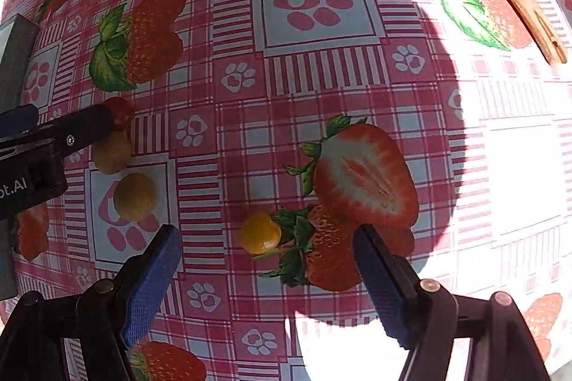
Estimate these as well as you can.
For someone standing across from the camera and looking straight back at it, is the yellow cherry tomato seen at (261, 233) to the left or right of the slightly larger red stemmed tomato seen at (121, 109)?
left

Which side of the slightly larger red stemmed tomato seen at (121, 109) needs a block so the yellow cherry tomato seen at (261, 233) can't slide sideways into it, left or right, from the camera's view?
right

